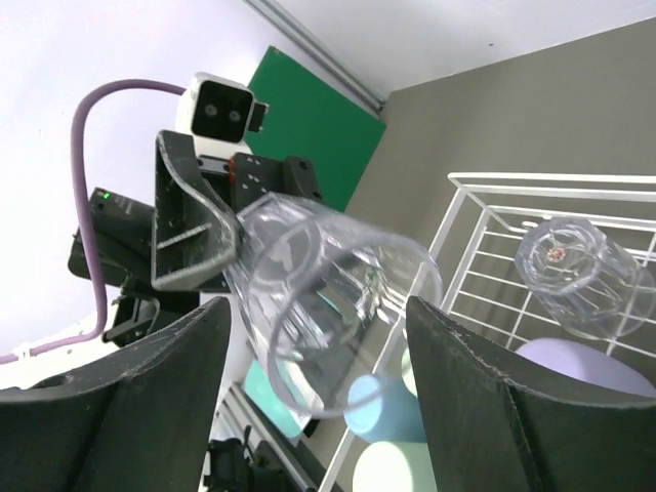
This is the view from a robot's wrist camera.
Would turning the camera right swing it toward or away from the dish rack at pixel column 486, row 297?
toward

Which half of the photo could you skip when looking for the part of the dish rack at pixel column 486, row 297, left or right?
left

